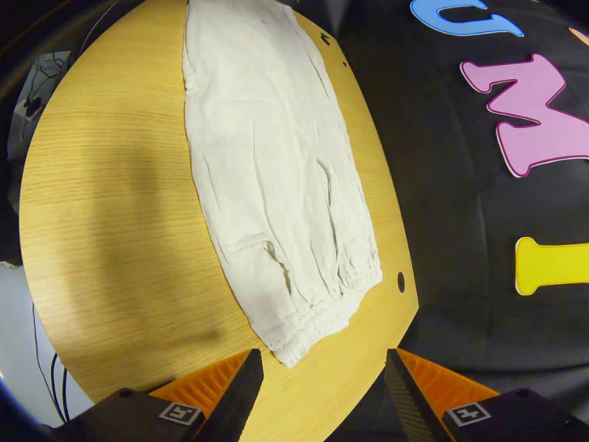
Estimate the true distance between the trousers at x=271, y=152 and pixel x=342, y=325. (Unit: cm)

27.4 centimeters

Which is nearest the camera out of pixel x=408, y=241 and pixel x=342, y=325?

pixel x=342, y=325

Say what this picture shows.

A gripper with orange fingers is over a wooden table where a white garment with a gathered edge lies, beside a black covering with colourful letters.

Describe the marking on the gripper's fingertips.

Each fingertip carries a square black-and-white marker.

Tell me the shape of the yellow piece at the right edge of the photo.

It is a bar shape with a wider end, like part of a block letter.

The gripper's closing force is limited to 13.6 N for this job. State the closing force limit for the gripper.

13.6 N

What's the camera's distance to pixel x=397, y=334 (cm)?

53.4 centimeters

